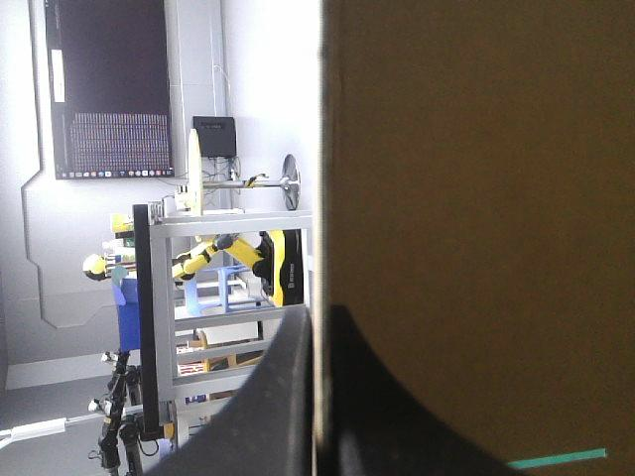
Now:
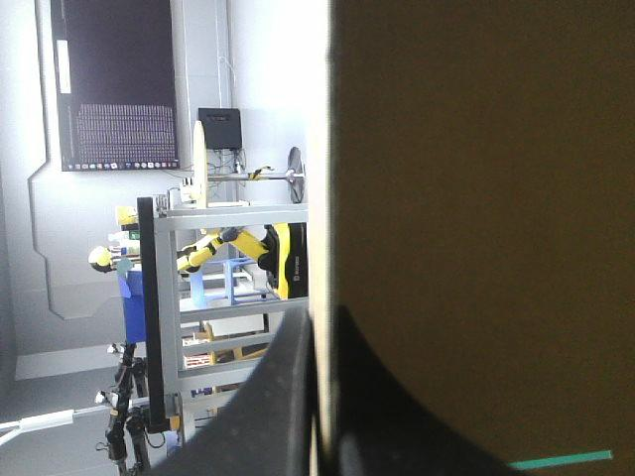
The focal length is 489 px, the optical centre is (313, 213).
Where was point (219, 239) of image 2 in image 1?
[214, 246]
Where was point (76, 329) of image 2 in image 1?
[69, 338]
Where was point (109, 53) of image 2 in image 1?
[104, 61]
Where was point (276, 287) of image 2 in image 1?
[271, 294]
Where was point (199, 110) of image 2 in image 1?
[194, 118]
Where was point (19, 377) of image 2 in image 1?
[10, 386]
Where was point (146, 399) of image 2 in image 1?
[139, 407]
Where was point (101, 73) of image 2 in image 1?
[96, 82]
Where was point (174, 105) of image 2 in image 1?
[168, 114]
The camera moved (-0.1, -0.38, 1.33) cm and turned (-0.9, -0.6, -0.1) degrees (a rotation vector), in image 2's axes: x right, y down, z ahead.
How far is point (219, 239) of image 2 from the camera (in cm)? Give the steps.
Same point in image 1: (214, 246)
Lens distortion: small
With the camera's turn undone = (214, 246) rotated by (0.9, 0.6, 0.1) degrees = (219, 238)
Disparity in y = 238 - 239 = -1 px, too small to triangulate
Estimated depth ≈ 355.7 cm
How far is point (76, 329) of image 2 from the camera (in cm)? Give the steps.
Same point in image 1: (69, 338)
Lens distortion: small
With the camera's turn undone = (69, 338) rotated by (0.9, 0.6, 0.1) degrees = (76, 329)
Disparity in x = 76 - 76 = 0 px, too small to triangulate
Estimated depth ≈ 558.0 cm
